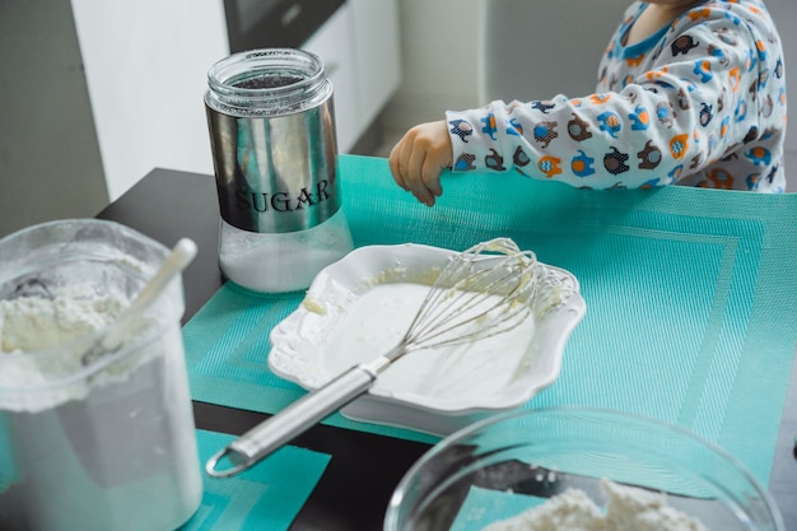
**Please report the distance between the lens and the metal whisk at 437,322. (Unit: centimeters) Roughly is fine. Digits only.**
102

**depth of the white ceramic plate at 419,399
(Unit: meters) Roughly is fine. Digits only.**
0.91

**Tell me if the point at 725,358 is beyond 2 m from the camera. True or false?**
False

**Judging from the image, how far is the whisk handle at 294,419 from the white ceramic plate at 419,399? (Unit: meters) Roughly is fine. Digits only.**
0.09

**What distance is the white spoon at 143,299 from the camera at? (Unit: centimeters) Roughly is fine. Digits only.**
81

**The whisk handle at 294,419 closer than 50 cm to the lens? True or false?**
False

